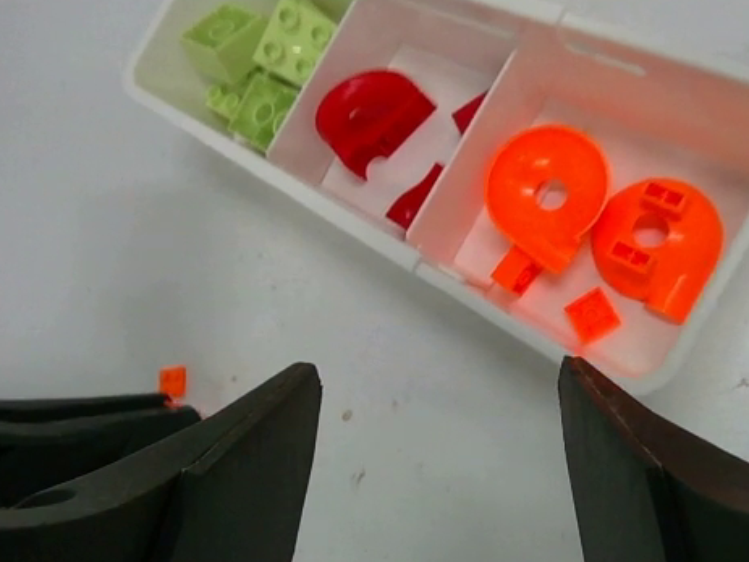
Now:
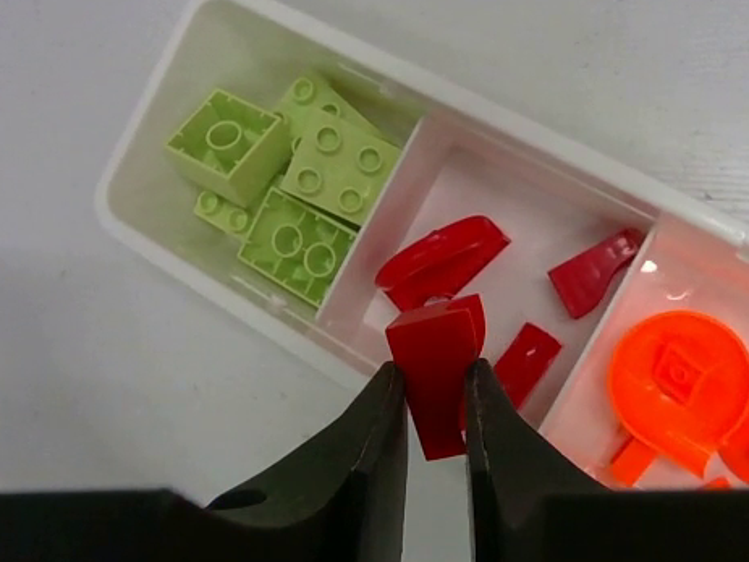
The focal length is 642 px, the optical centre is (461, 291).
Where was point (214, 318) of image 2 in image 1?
[220, 199]
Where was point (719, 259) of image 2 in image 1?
[569, 71]
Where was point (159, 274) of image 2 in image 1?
[188, 170]
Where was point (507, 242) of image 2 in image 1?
[434, 107]
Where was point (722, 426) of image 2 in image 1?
[580, 226]
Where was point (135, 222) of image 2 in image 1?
[152, 92]
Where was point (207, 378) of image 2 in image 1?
[209, 246]
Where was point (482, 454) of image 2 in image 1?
on the gripper
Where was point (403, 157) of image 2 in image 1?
[341, 28]
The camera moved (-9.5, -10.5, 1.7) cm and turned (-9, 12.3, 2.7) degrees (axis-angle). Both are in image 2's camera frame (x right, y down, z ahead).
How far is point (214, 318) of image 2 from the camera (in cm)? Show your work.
In image 1: (220, 199)
Lens distortion: small
Corrected for the turn = (220, 199) rotated by (9, -12.3, -2.7) degrees = (25, 92)
Disparity in y = 92 - 318 = -226 px
Pixels from centre = 92 - 291 = -199 px
Depth = (focal length * move down - pixels from centre * move ahead) / disparity = (642 * (-10.5) - (-199) * 1.7) / (-226) = (-6741 - (-338.3)) / (-226) = -6402.7 / (-226) = 28.3 cm
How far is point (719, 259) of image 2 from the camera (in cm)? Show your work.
In image 1: (569, 71)
Lens distortion: small
Corrected for the turn = (569, 71) rotated by (9, -12.3, -2.7) degrees = (419, -48)
Disparity in y = -48 - 259 = -307 px
Pixels from centre = -48 - 291 = -339 px
Depth = (focal length * move down - pixels from centre * move ahead) / disparity = (642 * (-10.5) - (-339) * 1.7) / (-307) = (-6741 - (-576.3)) / (-307) = -6164.7 / (-307) = 20.1 cm
